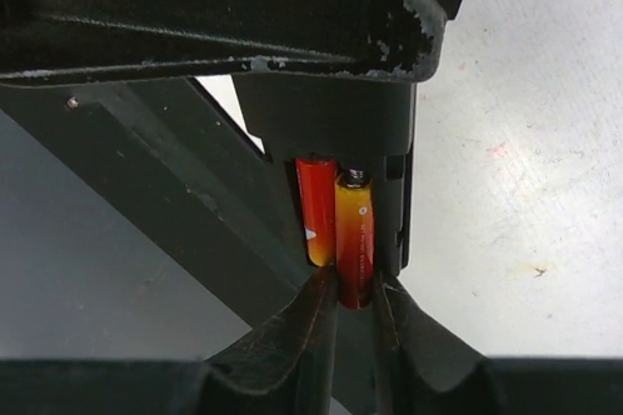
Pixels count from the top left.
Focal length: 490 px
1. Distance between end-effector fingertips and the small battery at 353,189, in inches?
1.6 inches from the fingertips.
